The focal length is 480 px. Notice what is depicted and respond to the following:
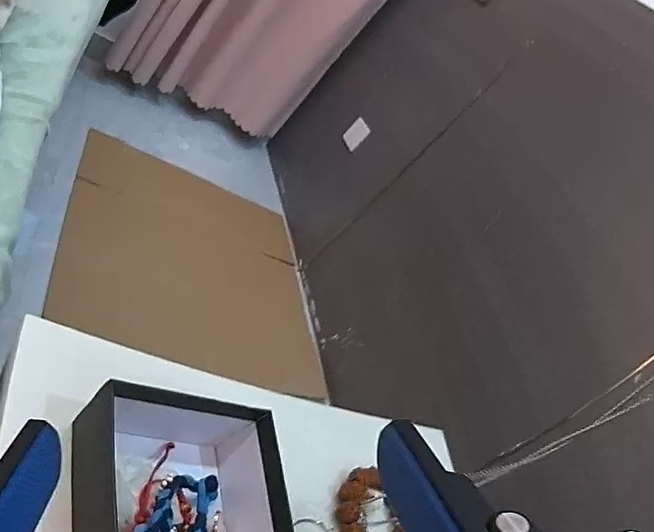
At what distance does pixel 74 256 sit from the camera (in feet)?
2.824

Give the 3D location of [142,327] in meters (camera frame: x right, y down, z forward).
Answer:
(-0.359, 0.120, 0.877)

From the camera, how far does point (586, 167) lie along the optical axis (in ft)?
2.745

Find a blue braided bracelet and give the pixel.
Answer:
[163,521]

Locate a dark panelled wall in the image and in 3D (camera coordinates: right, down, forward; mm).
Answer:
(562,222), at (463, -87, 849)

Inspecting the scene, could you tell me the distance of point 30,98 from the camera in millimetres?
403

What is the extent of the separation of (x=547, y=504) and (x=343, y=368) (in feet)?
1.977

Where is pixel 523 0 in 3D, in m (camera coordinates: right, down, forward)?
(0.569, -0.702, 1.070)

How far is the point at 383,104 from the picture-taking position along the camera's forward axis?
1.384 m

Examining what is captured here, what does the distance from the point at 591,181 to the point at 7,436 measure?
96.4 cm

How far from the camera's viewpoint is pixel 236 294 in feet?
3.757

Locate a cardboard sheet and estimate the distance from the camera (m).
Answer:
(174, 261), 1.062 m

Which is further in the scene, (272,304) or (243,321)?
(272,304)

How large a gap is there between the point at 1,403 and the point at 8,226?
0.151 metres

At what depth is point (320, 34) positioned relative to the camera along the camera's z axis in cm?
147.8

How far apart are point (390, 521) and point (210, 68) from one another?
1502 millimetres

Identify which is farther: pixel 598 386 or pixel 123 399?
pixel 598 386

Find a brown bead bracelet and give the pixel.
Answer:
(349, 494)

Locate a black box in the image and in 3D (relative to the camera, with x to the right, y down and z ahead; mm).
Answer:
[89, 502], at (-108, 113, 185)

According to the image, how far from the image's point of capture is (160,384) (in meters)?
0.297

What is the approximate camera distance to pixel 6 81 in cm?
38.6

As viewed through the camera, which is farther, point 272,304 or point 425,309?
point 272,304
